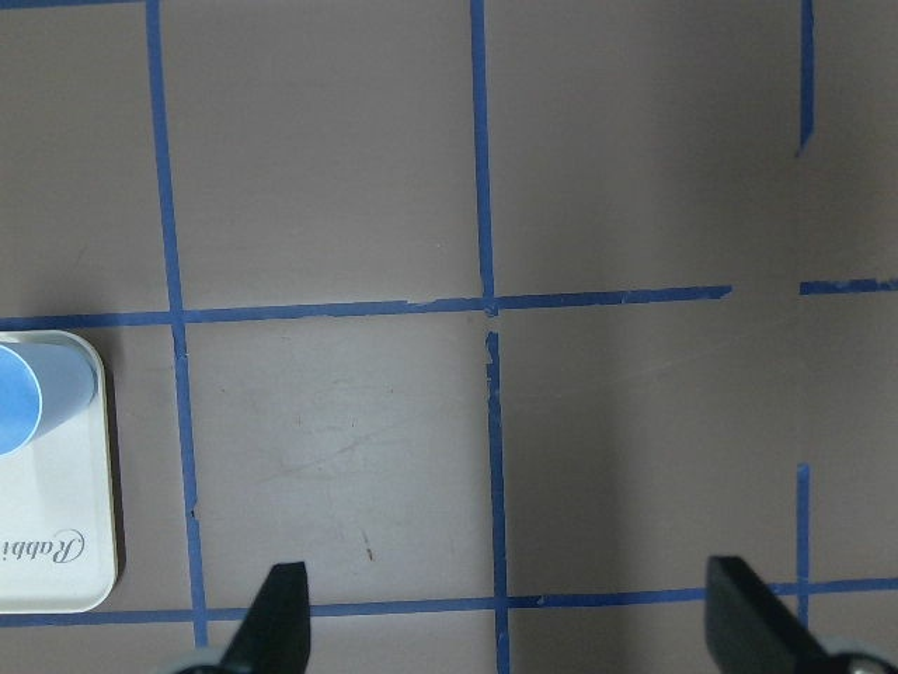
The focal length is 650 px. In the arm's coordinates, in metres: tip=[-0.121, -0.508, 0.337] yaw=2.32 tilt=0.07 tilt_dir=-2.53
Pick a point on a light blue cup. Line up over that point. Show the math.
Light blue cup: at (48, 385)
Spot straight below the gripper: (468, 394)
Gap right in the image ≈ -0.280 m
Gap up in the image ≈ 0.022 m
Image right, in the arm's axes = (cos(yaw), sin(yaw)) = (cos(2.32), sin(2.32)) = (-0.681, 0.732)
Image up, in the arm's axes = (-sin(yaw), cos(yaw)) = (-0.732, -0.681)
Move = gap right × image right + gap up × image up = -0.280 × (-0.681, 0.732) + 0.022 × (-0.732, -0.681) = (0.175, -0.220) m
Target = tip + move = (-0.121, -0.508) + (0.175, -0.220) = (0.054, -0.728) m
Length of the move = √(0.175² + (-0.220)²) = 0.281 m
Already lined up (within 0.02 m)? 0.281 ≥ 0.02, so no
